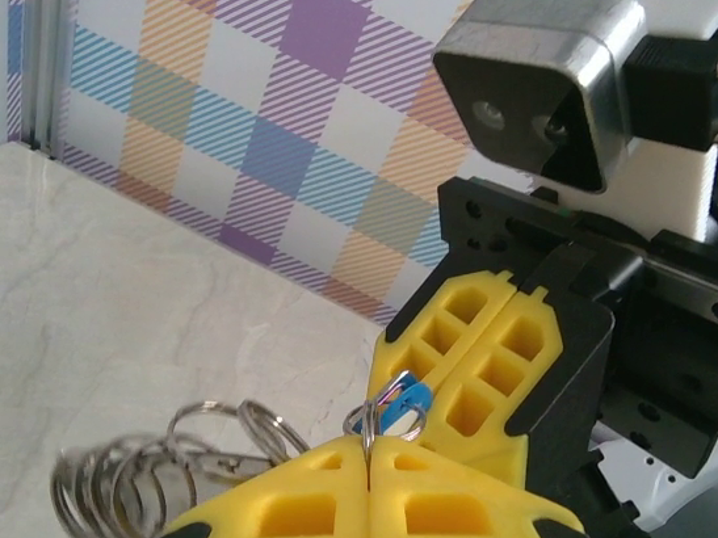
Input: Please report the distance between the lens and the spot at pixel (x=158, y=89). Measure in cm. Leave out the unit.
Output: 69.3
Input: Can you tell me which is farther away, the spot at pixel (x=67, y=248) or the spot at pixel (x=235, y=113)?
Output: spot at pixel (x=235, y=113)
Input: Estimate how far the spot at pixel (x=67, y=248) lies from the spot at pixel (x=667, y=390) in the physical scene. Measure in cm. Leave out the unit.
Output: 61.2
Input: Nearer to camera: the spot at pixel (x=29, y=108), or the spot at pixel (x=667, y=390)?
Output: spot at pixel (x=667, y=390)
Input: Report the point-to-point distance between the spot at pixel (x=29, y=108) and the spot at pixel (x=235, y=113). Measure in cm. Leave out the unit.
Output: 29.6
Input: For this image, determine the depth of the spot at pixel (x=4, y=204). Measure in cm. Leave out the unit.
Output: 60.0
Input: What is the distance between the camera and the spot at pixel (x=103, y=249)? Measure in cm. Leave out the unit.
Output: 60.8
